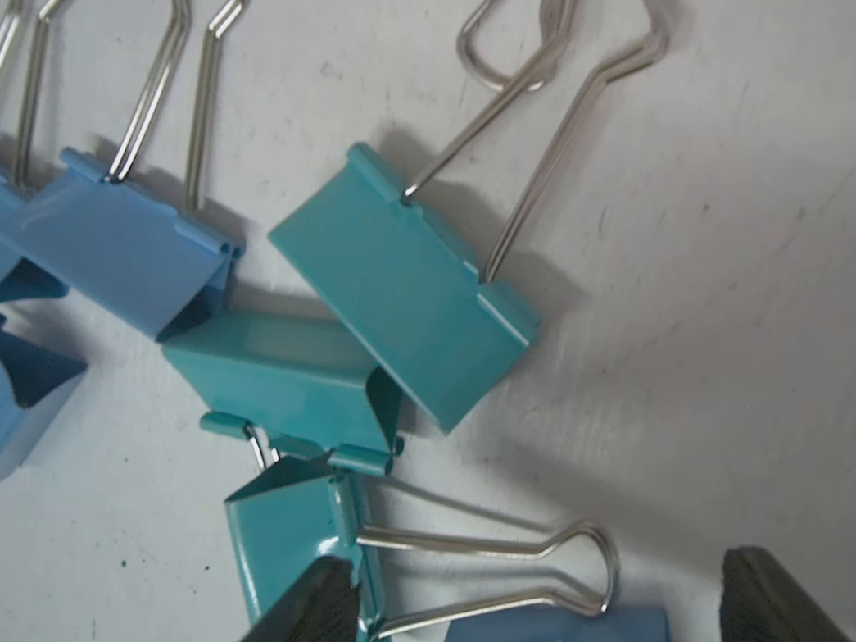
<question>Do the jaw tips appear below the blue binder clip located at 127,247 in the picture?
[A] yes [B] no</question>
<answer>[A]</answer>
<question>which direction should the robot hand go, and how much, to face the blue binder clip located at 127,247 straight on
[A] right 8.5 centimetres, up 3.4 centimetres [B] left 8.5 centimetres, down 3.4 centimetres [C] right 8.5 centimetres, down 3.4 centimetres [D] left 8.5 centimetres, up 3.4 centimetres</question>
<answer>[D]</answer>
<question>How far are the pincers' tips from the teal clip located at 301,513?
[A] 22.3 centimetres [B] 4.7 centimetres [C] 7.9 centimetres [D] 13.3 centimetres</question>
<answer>[B]</answer>
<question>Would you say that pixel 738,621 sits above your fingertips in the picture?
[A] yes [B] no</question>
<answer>[B]</answer>
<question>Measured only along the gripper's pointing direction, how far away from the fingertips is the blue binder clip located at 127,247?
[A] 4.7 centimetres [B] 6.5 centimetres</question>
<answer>[A]</answer>
